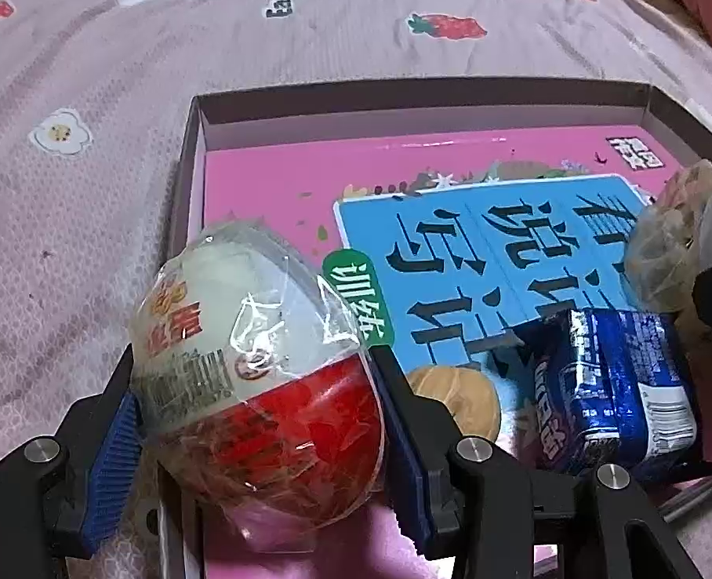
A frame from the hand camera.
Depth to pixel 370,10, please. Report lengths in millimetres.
369 mm
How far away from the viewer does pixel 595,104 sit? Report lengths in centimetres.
27.0 cm
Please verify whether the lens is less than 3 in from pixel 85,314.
no
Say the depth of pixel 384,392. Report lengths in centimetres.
9.8 cm
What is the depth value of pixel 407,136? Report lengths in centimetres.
24.8 cm
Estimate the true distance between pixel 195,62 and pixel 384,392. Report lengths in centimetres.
28.1 cm
